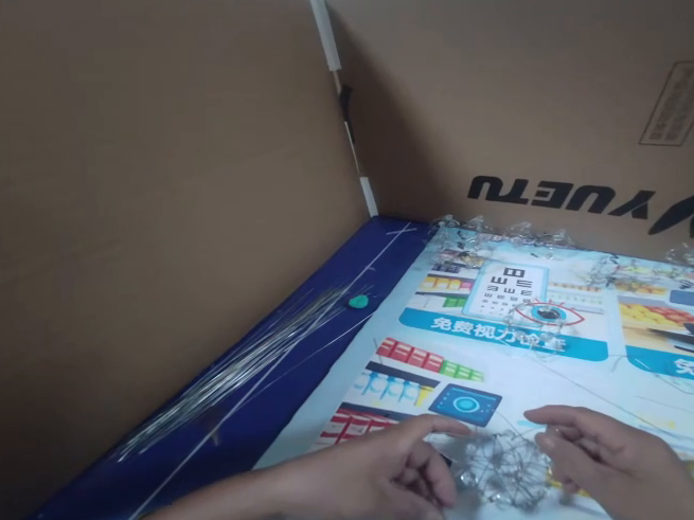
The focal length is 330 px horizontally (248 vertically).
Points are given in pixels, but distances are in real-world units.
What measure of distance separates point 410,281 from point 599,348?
0.902ft

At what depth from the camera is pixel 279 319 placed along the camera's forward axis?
0.487 meters

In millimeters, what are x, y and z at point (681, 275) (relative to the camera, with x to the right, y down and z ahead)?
(466, 28, 377)

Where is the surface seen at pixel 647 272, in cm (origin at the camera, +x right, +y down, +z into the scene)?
(41.5, 2.2, 38.4)

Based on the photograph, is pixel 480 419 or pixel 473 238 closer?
pixel 480 419

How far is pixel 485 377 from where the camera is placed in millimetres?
323

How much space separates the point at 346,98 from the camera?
59.6cm

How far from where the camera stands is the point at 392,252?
0.596 meters

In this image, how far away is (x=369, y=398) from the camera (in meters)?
0.334

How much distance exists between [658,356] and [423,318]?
10.75 inches

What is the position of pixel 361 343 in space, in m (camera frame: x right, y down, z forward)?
(0.020, 0.136, 0.408)

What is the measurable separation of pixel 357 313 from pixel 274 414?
180 millimetres

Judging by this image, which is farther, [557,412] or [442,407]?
[442,407]

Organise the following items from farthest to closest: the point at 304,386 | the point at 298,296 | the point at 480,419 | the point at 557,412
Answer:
the point at 298,296, the point at 304,386, the point at 480,419, the point at 557,412

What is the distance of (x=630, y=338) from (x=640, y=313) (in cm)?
6.3

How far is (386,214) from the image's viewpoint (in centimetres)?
73.6

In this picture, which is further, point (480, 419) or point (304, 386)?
point (304, 386)

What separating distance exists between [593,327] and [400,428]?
0.294 metres

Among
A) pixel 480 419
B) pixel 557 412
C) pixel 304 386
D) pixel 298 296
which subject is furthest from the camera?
pixel 298 296

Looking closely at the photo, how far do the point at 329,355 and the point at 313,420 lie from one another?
0.308ft

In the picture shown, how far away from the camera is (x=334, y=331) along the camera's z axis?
0.437 meters

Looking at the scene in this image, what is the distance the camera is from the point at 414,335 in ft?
1.311

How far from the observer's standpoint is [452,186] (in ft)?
1.915
